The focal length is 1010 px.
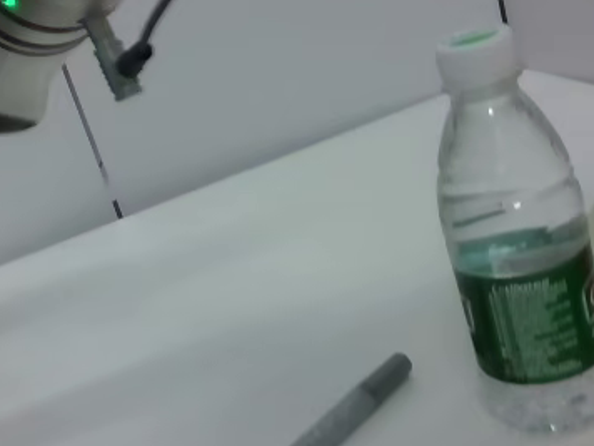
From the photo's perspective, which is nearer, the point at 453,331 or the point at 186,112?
the point at 453,331

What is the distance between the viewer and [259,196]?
85.2 centimetres

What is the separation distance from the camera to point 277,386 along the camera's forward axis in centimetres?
56.0

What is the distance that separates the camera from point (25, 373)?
0.662m

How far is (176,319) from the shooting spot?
672 millimetres

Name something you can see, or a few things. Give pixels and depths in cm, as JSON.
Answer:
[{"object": "grey art knife", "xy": [327, 433], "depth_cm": 48.8}, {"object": "bottle", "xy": [524, 299], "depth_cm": 42.9}]

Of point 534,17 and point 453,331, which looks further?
point 534,17

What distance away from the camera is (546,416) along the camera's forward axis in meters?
0.453

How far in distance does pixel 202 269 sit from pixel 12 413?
18.1cm

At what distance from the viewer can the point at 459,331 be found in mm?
561

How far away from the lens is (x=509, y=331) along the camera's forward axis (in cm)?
43.8

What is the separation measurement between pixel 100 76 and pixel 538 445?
1.808 ft

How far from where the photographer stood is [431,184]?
30.31 inches

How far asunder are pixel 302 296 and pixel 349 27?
360mm

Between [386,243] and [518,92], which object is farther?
[386,243]

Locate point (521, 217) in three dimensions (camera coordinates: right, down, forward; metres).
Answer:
(0.092, -0.002, 0.421)

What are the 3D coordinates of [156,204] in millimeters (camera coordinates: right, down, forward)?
(-130, -17, 925)

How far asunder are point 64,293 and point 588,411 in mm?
441
